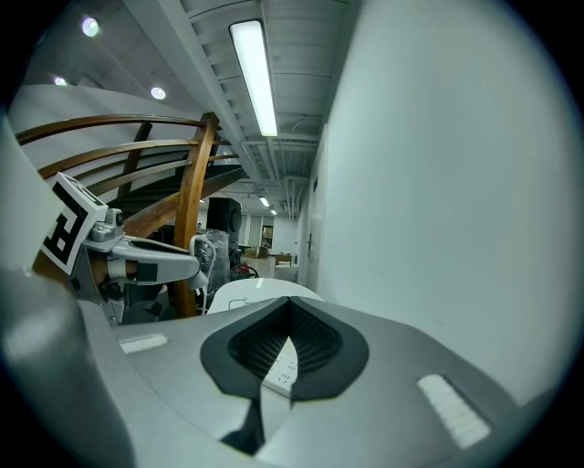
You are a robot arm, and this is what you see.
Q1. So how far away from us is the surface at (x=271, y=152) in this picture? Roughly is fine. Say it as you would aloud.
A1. one hundred seventy-six centimetres

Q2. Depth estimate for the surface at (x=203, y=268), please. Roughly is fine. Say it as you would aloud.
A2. one hundred forty-seven centimetres

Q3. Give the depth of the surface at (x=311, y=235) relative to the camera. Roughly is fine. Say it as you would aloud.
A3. one hundred seventy-nine centimetres

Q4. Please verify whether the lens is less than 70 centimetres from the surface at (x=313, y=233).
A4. no

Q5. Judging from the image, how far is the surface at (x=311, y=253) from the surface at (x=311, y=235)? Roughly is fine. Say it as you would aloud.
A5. twenty-six centimetres

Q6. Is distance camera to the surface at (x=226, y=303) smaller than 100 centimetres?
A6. yes

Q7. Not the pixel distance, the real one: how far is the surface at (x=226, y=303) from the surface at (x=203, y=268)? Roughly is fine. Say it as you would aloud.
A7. one hundred seventeen centimetres

